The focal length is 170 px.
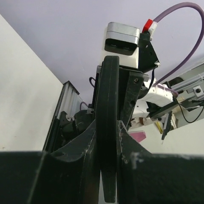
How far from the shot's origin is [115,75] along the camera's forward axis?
0.352 feet

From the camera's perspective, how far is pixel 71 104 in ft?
2.553

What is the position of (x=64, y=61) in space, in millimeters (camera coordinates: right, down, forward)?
(-169, -185, 772)

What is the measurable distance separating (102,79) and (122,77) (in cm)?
14.2

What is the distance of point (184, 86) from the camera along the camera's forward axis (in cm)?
80.2

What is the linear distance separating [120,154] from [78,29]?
702 mm

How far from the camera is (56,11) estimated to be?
25.41 inches

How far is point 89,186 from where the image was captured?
0.257ft

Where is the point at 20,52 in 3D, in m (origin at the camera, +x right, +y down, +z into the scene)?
(-0.291, -0.176, 0.617)

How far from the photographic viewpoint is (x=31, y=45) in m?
0.718

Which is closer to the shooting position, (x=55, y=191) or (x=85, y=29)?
(x=55, y=191)

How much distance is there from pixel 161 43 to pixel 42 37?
20.82 inches

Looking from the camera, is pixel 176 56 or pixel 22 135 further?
pixel 176 56

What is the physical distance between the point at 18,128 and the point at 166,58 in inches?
28.18

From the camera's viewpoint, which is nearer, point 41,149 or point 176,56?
point 41,149

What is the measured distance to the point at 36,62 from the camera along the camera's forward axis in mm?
681

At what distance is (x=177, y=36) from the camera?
0.752 meters

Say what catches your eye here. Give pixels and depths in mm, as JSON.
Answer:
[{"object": "phone", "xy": [109, 98], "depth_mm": 97}]
